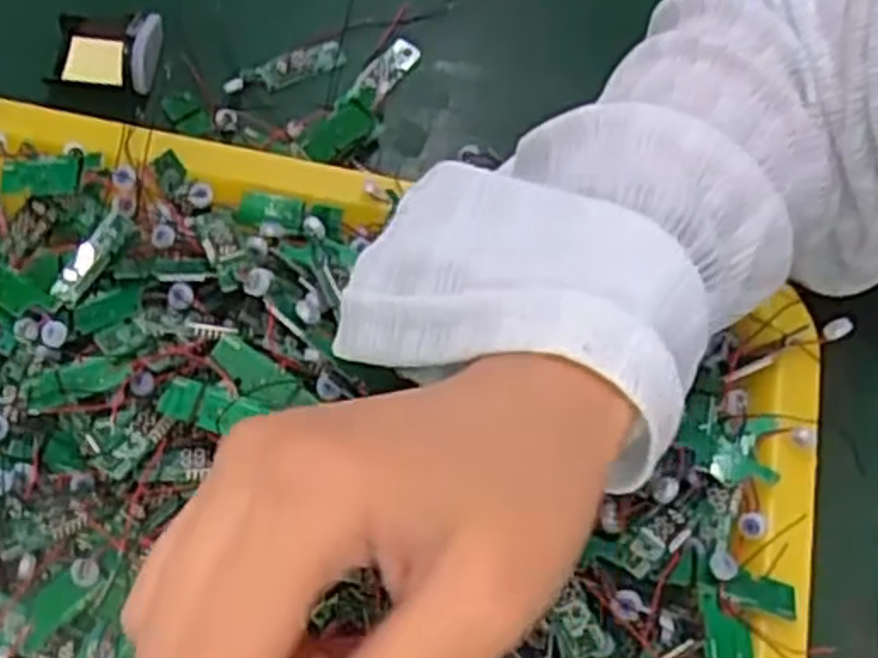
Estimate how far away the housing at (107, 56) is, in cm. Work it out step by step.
Opposite edges: (57, 56), (161, 56)
Real size ~ 4.1 cm
Size in pixels = 161 - 57 = 104 px
Focal length ~ 980 px
Distance = focal length * real size / size in pixels = 980 * 4.1 / 104 = 38.6 cm
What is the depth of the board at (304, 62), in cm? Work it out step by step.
Opposite edges: (255, 79), (343, 50)
Real size ~ 3.7 cm
Size in pixels = sqrt((343 - 255)**2 + (79 - 50)**2) = 93 px
Distance = focal length * real size / size in pixels = 980 * 3.7 / 93 = 39.0 cm
